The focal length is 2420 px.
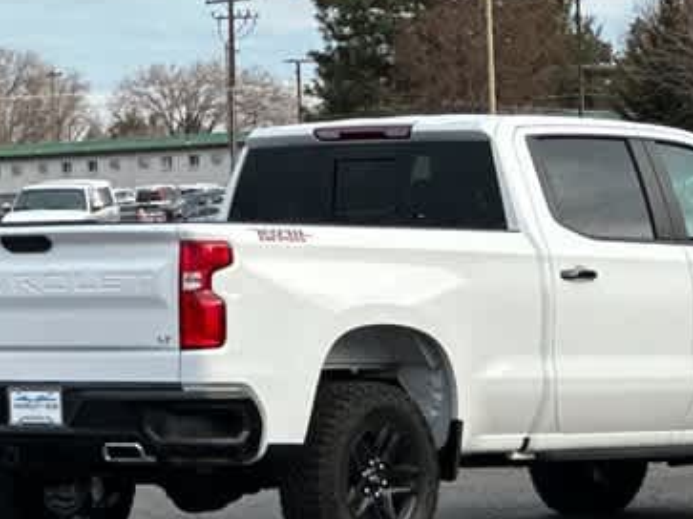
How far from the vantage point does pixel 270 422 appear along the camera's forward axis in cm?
952

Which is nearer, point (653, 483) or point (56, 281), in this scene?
point (56, 281)

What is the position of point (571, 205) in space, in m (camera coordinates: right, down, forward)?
(1.02, -0.25, 10.93)

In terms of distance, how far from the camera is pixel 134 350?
377 inches

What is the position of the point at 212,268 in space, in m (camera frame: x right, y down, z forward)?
(-0.52, 0.03, 9.41)

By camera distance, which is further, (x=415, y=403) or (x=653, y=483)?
(x=653, y=483)

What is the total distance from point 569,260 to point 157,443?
7.26 feet

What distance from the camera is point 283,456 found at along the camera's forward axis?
31.7 ft

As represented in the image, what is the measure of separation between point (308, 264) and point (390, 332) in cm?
70

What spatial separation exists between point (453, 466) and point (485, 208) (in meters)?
1.20

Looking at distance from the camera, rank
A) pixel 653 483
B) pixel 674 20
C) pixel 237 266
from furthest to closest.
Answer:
pixel 674 20 > pixel 653 483 > pixel 237 266

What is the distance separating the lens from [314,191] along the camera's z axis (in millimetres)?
11447

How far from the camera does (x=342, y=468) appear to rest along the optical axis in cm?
972

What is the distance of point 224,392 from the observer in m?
9.40

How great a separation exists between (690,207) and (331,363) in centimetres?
229

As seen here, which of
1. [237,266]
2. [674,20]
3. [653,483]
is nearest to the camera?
[237,266]

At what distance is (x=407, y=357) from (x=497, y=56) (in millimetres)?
69408

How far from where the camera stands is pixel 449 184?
10977 millimetres

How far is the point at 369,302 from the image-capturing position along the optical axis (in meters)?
9.88

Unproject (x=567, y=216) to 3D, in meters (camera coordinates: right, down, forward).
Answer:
(0.99, -0.19, 10.86)

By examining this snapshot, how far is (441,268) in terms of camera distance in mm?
10174

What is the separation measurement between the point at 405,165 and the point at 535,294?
1.04 meters

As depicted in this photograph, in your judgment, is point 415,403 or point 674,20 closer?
point 415,403
